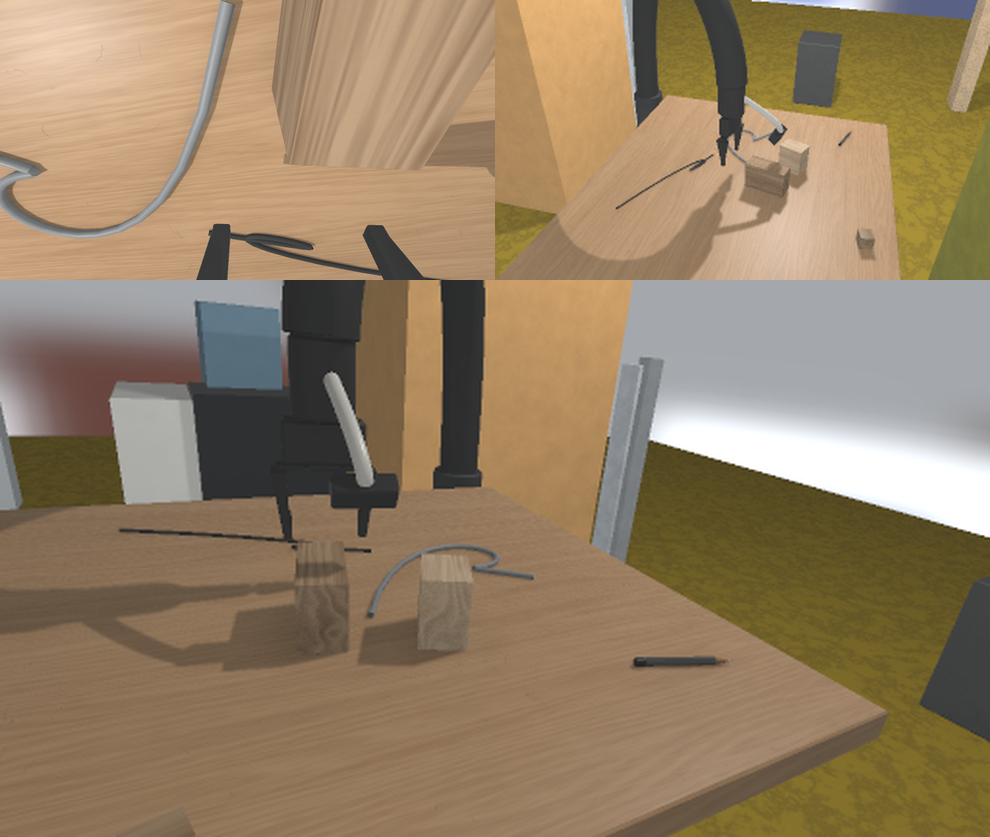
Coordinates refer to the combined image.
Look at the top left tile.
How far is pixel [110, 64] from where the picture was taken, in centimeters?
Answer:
The camera is 11.4 centimeters from pixel [110, 64].
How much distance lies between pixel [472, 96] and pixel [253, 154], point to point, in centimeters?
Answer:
Roughly 12.5 centimeters.
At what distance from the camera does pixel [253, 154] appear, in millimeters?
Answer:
The depth is 146 millimeters.
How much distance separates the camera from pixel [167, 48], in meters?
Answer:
Roughly 0.110 meters.
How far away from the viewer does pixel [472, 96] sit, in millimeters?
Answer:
Roughly 123 millimeters.
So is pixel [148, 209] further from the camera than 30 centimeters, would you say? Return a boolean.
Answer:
False
